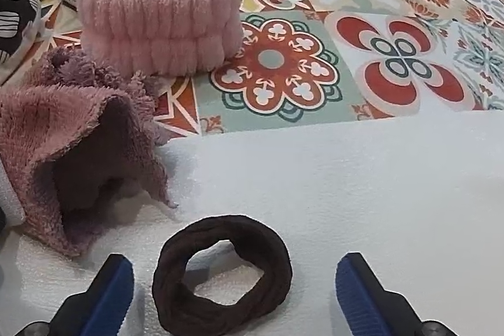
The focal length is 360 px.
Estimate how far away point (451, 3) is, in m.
0.271
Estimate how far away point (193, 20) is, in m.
0.160
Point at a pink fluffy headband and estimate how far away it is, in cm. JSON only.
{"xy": [168, 15], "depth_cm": 15.4}
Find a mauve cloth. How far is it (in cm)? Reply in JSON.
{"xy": [74, 131], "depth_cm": 10.8}
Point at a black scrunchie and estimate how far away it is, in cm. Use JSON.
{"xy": [188, 315], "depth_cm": 11.5}
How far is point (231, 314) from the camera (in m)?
0.117
